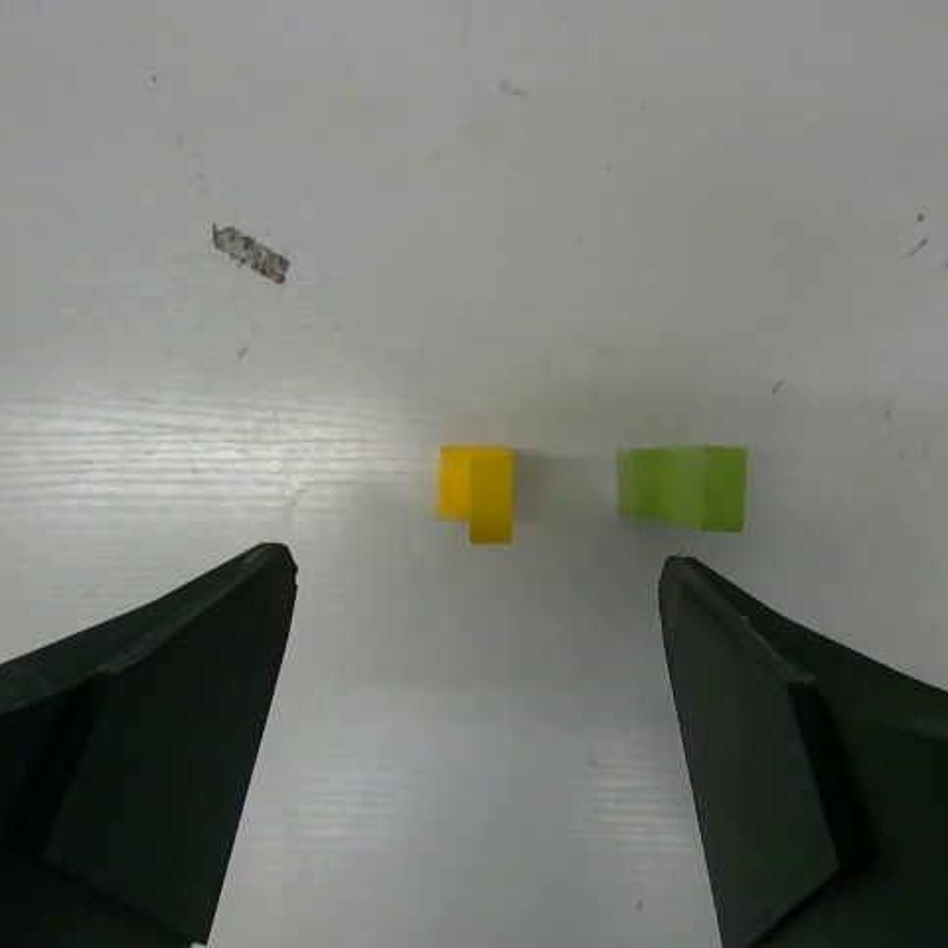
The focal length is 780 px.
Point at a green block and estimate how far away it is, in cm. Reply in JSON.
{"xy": [690, 484], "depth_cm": 23.6}
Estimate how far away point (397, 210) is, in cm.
28.8
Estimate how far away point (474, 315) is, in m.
0.291
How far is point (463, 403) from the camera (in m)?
0.291
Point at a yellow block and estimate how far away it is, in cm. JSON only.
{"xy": [474, 484], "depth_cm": 26.8}
